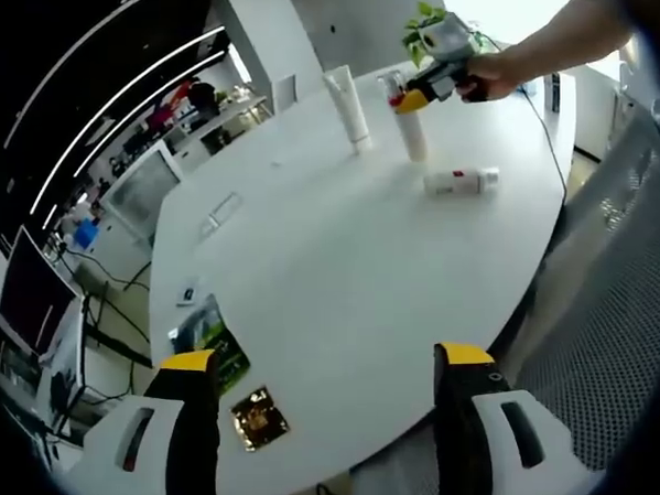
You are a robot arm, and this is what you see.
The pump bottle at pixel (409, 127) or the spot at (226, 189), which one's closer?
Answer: The pump bottle at pixel (409, 127)
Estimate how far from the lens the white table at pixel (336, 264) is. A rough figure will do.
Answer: 0.30 metres
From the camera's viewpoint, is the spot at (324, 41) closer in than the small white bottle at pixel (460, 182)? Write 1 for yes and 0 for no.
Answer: 0
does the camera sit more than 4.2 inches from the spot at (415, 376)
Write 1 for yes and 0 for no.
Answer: 1
